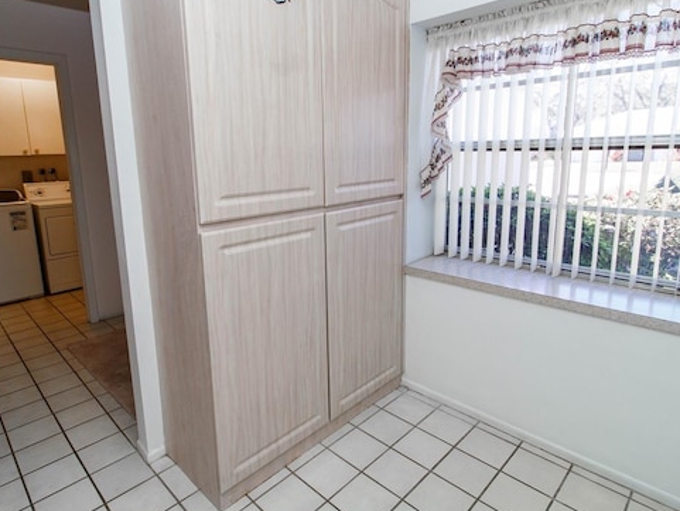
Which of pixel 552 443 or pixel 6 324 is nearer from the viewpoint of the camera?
pixel 552 443

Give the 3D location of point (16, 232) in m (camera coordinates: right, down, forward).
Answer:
(-3.09, -0.22, 3.83)

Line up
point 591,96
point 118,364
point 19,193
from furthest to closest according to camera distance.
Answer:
point 19,193, point 118,364, point 591,96

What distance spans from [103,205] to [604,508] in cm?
375

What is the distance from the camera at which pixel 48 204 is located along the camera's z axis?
3.98 m

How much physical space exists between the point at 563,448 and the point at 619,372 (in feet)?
1.52

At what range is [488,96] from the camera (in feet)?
6.93

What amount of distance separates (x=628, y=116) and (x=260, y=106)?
1.49 m

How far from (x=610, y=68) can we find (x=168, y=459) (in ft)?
8.43

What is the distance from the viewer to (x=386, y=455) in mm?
1981

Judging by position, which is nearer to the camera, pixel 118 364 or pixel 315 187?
pixel 315 187

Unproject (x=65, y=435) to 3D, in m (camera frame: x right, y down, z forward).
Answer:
(-1.39, 0.90, 2.08)

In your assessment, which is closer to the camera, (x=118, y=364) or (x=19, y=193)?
(x=118, y=364)

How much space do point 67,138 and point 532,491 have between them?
376 centimetres

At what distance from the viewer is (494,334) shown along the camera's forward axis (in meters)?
2.08

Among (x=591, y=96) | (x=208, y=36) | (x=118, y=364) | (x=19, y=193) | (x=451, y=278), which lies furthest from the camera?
(x=19, y=193)

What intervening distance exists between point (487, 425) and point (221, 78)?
6.63 feet

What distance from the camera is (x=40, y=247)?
13.3 ft

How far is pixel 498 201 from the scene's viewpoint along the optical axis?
2215 mm

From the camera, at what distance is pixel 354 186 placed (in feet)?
6.35

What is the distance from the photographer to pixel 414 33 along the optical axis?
215 cm

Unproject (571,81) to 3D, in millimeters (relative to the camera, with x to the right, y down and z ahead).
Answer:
(1007, -762, 1848)

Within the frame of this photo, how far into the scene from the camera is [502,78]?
205cm
